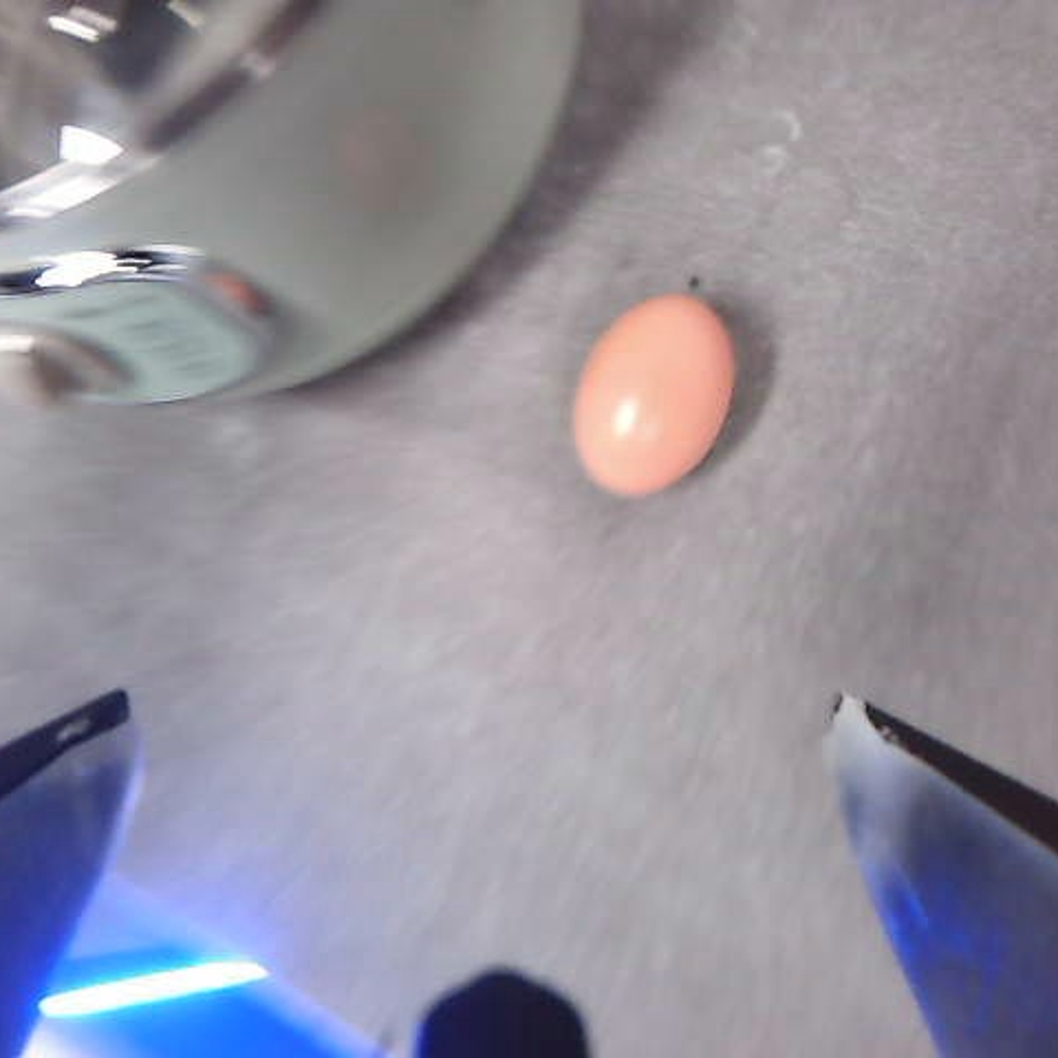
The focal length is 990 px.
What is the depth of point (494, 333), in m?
0.34
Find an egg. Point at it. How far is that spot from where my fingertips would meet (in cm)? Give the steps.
Where the fingertips would meet: pixel (486, 717), depth ≈ 13.4 cm
Egg: pixel (657, 373), depth ≈ 27.8 cm
Forward = object depth − fingertip depth = 27.8 − 13.4 = 14.4 cm
Right of the fingertips ≈ 4.8 cm
Down from the fingertips ≈ -6.9 cm
Distance = √(forward² + right² + down²) = √(14.4² + 4.8² + (-6.9)²) = 16.7 cm
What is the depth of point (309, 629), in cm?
33.2
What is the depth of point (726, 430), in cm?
30.3
